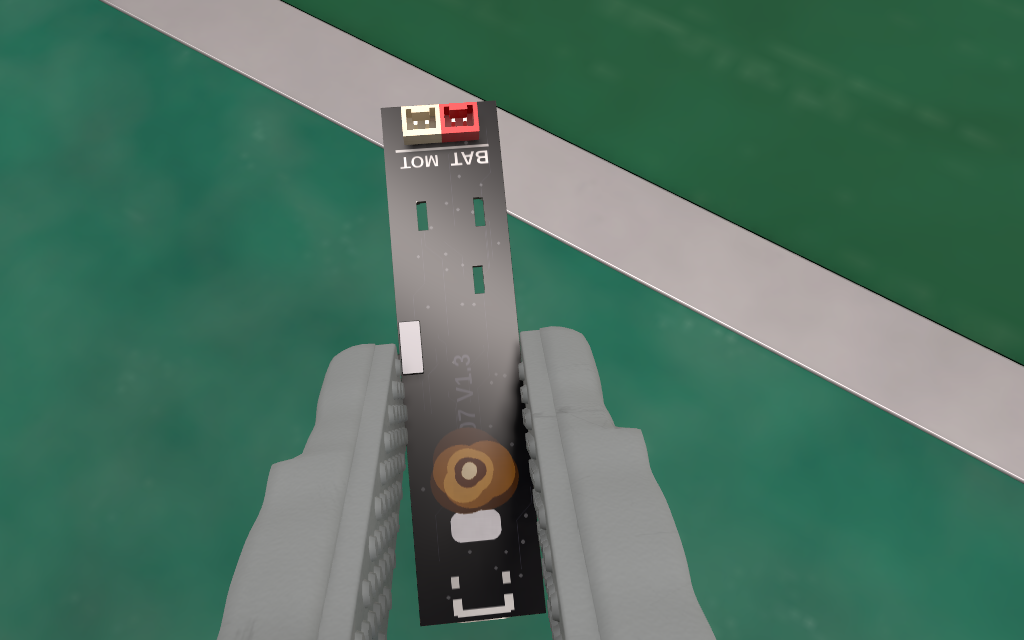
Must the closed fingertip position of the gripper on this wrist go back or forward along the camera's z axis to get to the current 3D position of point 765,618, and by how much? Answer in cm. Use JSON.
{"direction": "forward", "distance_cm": 9.6}

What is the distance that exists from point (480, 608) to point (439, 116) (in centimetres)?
8.3

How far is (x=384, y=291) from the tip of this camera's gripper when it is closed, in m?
0.15

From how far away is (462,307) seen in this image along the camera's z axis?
6.65 inches

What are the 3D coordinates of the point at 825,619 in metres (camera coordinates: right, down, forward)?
(0.084, 0.080, 0.263)

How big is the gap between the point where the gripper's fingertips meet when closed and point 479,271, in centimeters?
14.7

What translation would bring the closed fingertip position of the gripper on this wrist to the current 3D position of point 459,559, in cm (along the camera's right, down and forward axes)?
(0.0, 2.9, -0.6)

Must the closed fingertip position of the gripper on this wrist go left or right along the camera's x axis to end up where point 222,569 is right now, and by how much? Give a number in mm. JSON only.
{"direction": "left", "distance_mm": 72}

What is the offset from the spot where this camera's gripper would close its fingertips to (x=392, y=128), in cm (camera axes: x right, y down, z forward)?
(-1.3, -4.4, 0.6)

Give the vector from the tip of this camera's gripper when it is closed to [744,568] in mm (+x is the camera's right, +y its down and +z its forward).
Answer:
(72, 58, 102)

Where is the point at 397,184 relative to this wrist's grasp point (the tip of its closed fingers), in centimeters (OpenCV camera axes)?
(-1.2, -3.4, 0.5)

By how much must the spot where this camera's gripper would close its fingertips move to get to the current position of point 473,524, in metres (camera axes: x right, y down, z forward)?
(0.002, 0.023, -0.005)

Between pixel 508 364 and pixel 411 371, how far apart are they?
0.054ft

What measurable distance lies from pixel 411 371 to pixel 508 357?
0.055 ft

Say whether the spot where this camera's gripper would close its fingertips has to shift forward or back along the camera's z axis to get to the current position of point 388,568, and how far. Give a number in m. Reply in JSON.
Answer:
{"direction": "back", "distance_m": 0.044}

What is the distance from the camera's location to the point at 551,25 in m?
0.36

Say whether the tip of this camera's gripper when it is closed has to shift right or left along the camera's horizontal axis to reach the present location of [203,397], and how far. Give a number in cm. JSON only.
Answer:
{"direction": "left", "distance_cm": 8.4}

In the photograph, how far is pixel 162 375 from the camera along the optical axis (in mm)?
299

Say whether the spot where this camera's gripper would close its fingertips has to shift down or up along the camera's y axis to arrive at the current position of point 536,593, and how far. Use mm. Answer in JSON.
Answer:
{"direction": "down", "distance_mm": 34}

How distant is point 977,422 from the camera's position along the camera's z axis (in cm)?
28.6
